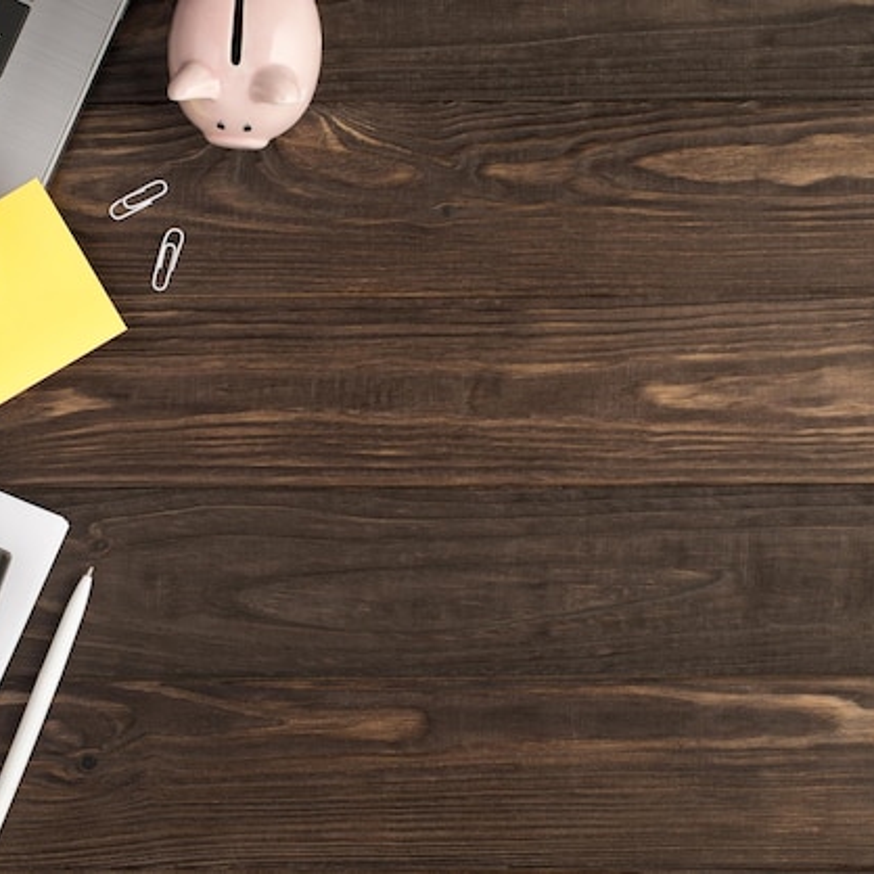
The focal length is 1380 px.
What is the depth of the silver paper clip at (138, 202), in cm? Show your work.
Opposite edges: (108, 217), (168, 183)
True size ≈ 3.8 cm
Size in pixels = √((168 − 108)² + (217 − 183)²) = 69 px
Depth = focal length × true size ÷ size in pixels = 1380 × 3.8 ÷ 69 = 76.0 cm
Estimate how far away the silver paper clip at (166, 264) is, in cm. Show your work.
Opposite edges: (177, 227), (156, 292)
True size ≈ 3.8 cm
Size in pixels = √((177 − 156)² + (292 − 227)²) = 68 px
Depth = focal length × true size ÷ size in pixels = 1380 × 3.8 ÷ 68 = 77.1 cm
